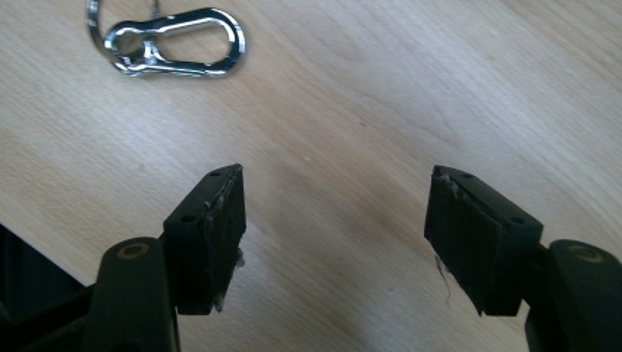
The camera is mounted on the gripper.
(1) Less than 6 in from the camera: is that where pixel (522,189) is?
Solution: Yes
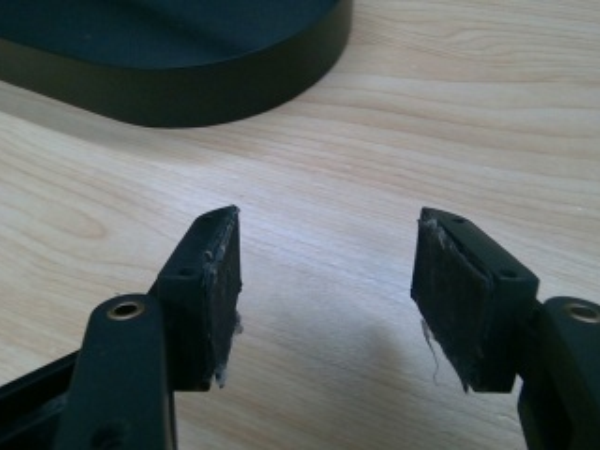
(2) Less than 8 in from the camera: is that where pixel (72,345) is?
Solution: Yes
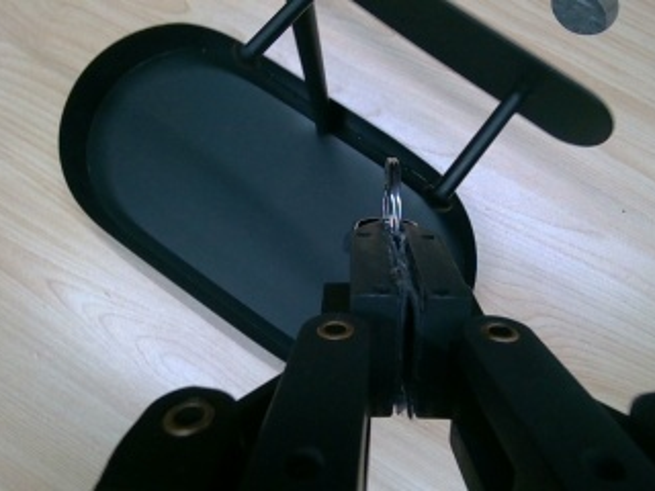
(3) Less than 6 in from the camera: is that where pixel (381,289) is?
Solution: Yes
